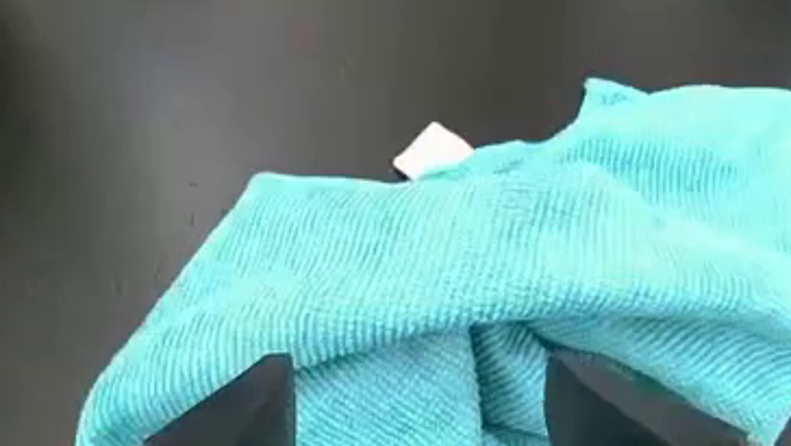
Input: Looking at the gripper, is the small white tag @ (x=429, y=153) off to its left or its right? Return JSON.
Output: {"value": "right"}
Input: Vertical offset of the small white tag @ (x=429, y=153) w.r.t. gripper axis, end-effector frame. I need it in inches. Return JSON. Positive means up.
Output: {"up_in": 0.6}
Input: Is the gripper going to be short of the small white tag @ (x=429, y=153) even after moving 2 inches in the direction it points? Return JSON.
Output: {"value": true}
